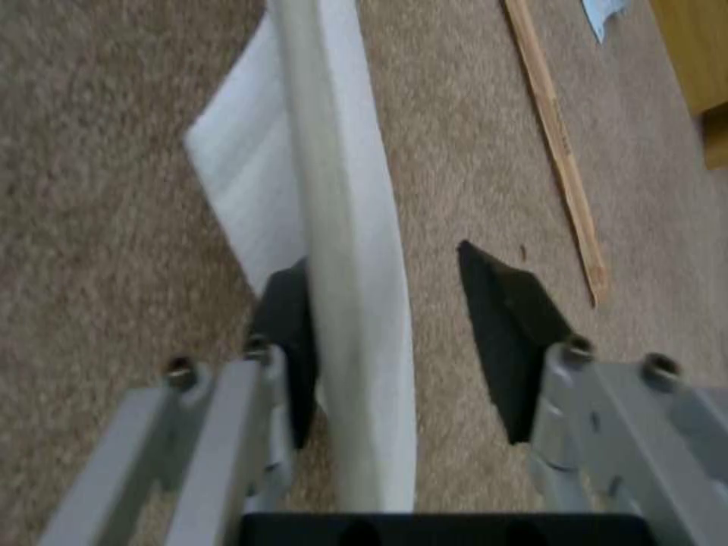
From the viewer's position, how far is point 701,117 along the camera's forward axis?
0.686m

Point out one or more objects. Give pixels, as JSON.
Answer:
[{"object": "white slipper", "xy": [356, 265]}]

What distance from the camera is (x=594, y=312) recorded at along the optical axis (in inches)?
15.46

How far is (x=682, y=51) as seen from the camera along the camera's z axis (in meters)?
0.631

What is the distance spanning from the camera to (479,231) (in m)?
0.276

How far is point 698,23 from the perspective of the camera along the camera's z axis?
1.950 feet

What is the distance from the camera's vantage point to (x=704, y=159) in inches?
28.77

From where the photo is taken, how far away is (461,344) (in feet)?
0.776
